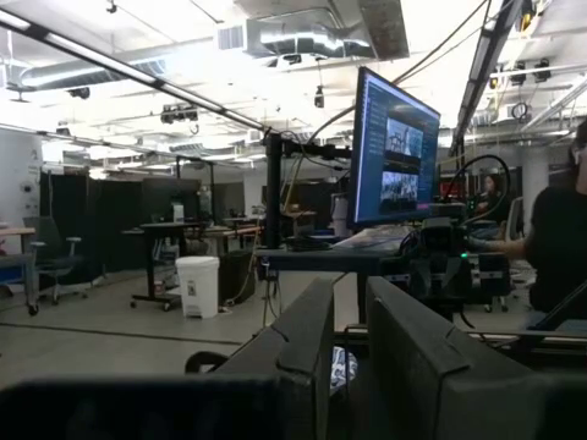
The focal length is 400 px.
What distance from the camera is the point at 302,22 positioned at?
3954 millimetres

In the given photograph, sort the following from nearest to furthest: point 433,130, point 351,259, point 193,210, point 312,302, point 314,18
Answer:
point 312,302
point 351,259
point 433,130
point 314,18
point 193,210

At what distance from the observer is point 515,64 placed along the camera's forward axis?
4879 mm

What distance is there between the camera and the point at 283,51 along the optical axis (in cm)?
408.3

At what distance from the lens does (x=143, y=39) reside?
4.366 meters

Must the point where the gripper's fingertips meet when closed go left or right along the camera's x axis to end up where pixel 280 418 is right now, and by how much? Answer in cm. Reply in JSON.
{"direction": "left", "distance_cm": 1.7}

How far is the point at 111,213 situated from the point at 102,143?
1.141 metres

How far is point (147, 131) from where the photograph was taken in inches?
236.65

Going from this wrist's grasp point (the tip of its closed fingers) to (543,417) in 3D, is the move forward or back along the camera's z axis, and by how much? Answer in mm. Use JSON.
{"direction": "back", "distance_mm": 73}

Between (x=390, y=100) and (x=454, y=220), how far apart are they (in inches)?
27.97

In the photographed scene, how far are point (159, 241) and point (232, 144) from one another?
185.1cm

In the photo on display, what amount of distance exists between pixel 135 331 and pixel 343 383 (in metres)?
3.859

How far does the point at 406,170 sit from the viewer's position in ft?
4.596

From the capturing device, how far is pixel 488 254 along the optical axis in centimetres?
55.3

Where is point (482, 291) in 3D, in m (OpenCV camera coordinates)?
(0.276, 0.104, 0.561)

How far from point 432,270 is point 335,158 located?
103.3cm

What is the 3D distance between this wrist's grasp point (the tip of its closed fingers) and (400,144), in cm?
129.8

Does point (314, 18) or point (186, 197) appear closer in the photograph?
point (314, 18)

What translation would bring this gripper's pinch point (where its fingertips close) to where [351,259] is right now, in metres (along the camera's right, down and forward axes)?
(0.163, 0.102, 1.099)

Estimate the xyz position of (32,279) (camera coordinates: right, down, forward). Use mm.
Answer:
(-3124, 713, 4868)

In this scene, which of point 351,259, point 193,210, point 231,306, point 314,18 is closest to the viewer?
point 351,259

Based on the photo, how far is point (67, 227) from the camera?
5.336 metres

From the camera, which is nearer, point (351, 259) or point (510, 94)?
point (351, 259)

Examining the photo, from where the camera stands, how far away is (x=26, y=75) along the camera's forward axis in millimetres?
4901

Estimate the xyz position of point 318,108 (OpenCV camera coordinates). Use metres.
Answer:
(0.355, -1.565, 5.552)

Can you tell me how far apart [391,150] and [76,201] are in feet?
17.144

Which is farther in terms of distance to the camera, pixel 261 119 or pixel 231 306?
pixel 261 119
